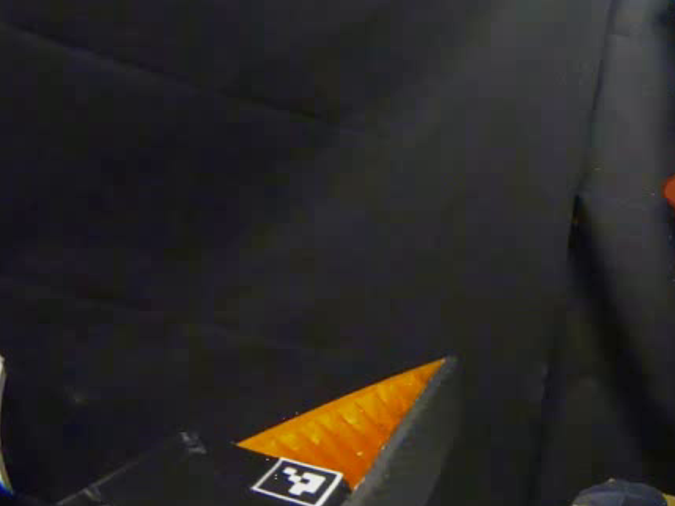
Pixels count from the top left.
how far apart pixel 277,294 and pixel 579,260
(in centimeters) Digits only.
58.5

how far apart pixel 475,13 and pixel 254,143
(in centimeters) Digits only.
38.2

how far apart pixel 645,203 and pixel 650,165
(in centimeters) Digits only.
8.2

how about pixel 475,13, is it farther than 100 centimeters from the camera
no

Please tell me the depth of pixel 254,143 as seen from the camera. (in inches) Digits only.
21.4

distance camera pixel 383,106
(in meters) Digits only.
0.605

